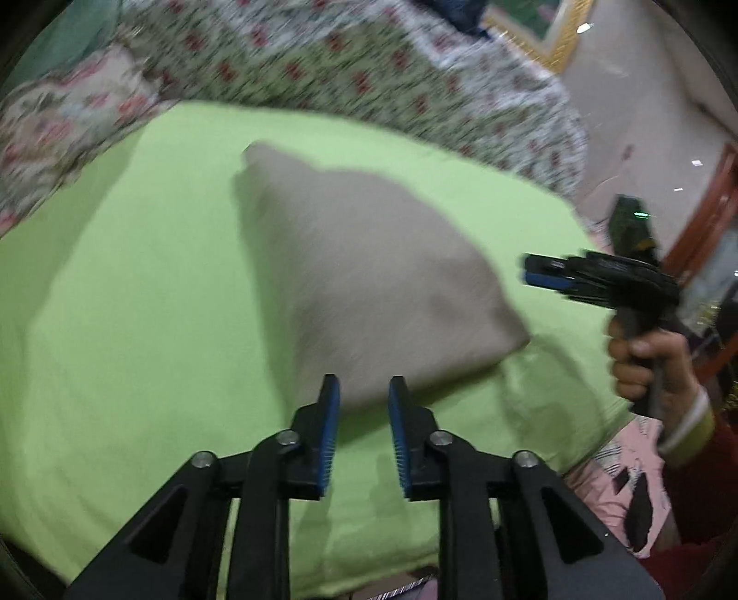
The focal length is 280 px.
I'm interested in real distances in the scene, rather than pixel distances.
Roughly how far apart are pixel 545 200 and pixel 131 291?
952 mm

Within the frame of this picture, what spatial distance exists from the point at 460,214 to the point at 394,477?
0.42 m

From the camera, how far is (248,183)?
317mm

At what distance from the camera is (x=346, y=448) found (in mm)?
170

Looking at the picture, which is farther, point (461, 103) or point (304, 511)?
point (461, 103)

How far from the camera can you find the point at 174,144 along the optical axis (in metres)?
0.31

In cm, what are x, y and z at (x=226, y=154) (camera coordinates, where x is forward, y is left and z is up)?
(33.6, 19.9, 22.4)

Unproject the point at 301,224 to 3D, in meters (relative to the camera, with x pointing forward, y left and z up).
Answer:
(0.213, 0.048, 0.066)

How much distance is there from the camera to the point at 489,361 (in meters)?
0.23

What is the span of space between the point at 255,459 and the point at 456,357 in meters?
0.17

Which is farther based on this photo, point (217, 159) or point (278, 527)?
point (217, 159)

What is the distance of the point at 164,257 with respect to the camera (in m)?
0.21

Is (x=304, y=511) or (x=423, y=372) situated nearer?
(x=304, y=511)

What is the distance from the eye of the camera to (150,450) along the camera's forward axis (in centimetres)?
12.1

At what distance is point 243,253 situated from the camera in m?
0.25

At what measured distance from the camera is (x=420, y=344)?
19.9cm

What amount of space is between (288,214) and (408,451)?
0.20 metres

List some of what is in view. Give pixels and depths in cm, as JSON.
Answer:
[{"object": "beige folded cloth", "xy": [369, 259], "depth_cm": 21.2}, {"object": "white blanket", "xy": [345, 69], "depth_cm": 42.5}, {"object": "lime-green sheet", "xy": [138, 323], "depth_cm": 16.7}]
